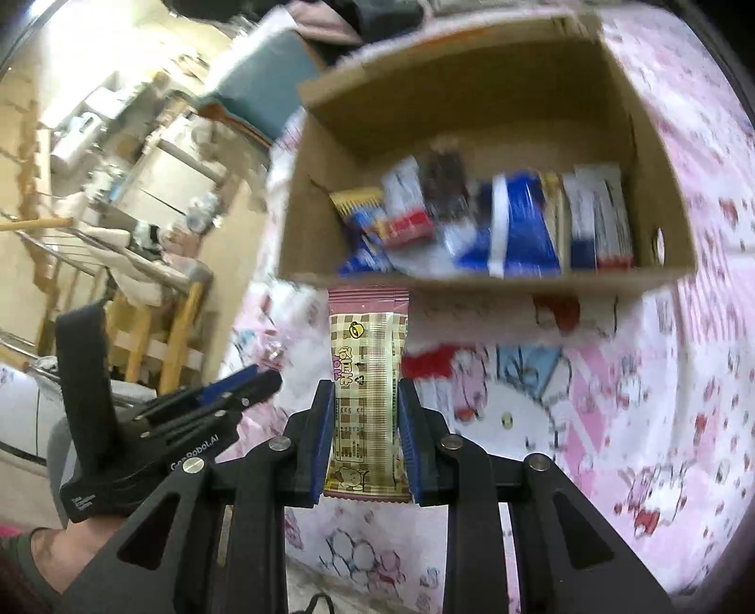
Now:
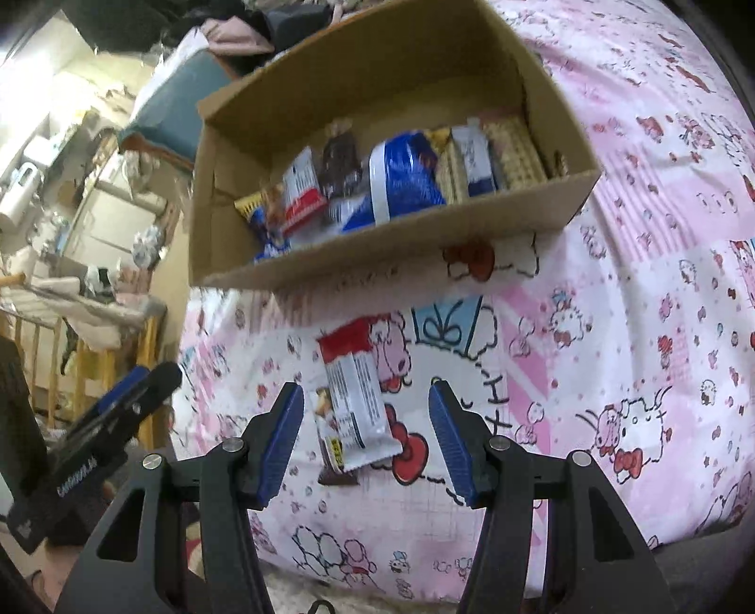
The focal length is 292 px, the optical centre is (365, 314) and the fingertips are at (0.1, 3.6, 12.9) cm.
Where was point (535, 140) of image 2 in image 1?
[632, 204]
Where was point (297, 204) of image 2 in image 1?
[401, 219]
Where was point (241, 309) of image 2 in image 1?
[316, 306]
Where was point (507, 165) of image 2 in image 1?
[608, 228]
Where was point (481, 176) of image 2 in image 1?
[585, 236]
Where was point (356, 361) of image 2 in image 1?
[437, 386]
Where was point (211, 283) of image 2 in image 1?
[300, 281]
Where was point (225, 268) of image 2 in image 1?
[319, 270]
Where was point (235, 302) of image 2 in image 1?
[310, 298]
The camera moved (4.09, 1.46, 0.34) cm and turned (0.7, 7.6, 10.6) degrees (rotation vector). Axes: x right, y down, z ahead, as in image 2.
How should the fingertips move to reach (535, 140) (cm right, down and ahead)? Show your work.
In image 1: (632, 204)
Lens distortion: too large to triangulate
Depth: about 15.5 cm
Right of the camera: about 12.2 cm
Down from the camera: about -12.4 cm
From the fingertips = (right, down, depth) - fingertips = (12.2, -12.4, 15.5) - (0.1, 3.6, 12.9) = (12.1, -16.0, 2.6) cm
Between the fingers? no
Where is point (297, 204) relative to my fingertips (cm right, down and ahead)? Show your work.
In image 1: (401, 219)
Lens distortion: too large to triangulate
Depth: about 21.0 cm
Right of the camera: about -5.3 cm
Down from the camera: about -8.5 cm
From the fingertips = (right, down, depth) - fingertips = (-5.3, -8.5, 21.0) - (0.1, 3.6, 12.9) = (-5.4, -12.1, 8.1) cm
Between the fingers? no
